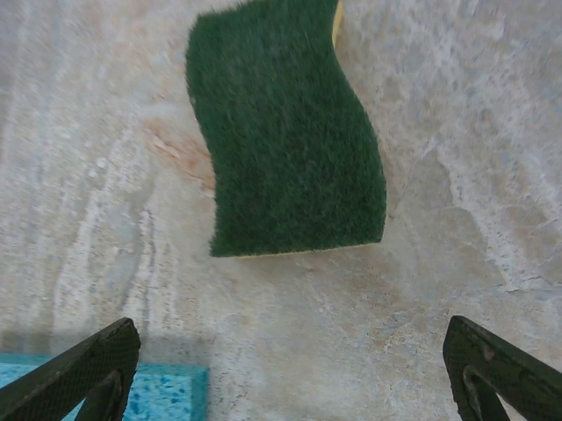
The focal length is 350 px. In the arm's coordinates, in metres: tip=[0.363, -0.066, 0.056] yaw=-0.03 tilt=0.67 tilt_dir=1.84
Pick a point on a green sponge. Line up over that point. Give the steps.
Green sponge: pixel (285, 126)
Going straight down, the gripper lands at: (319, 316)
Offset right in the picture ≈ -0.007 m
Offset up in the picture ≈ 0.073 m
Picture right, in the arm's axes = (cos(yaw), sin(yaw)) = (cos(-0.03), sin(-0.03)) = (1.000, -0.030)
Picture up, in the arm's axes = (-sin(yaw), cos(yaw)) = (0.030, 1.000)
Move = offset right × picture right + offset up × picture up = -0.007 × (1.000, -0.030) + 0.073 × (0.030, 1.000) = (-0.005, 0.073) m
Target = tip + move = (0.363, -0.066) + (-0.005, 0.073) = (0.358, 0.007) m
Length of the move = √((-0.005)² + 0.073²) = 0.073 m
Lined up to begin with (within 0.02 m)? 0.073 ≥ 0.02, so no
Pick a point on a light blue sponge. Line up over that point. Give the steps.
Light blue sponge: pixel (167, 390)
Going straight down, the gripper lands at: (319, 316)
Offset right in the picture ≈ -0.058 m
Offset up in the picture ≈ -0.029 m
Picture right, in the arm's axes = (cos(yaw), sin(yaw)) = (cos(-0.03), sin(-0.03)) = (1.000, -0.030)
Picture up, in the arm's axes = (-sin(yaw), cos(yaw)) = (0.030, 1.000)
Move = offset right × picture right + offset up × picture up = -0.058 × (1.000, -0.030) + (-0.029) × (0.030, 1.000) = (-0.059, -0.027) m
Target = tip + move = (0.363, -0.066) + (-0.059, -0.027) = (0.304, -0.093) m
Length of the move = √((-0.059)² + (-0.027)²) = 0.065 m
Lined up to begin with (within 0.02 m)? 0.065 ≥ 0.02, so no
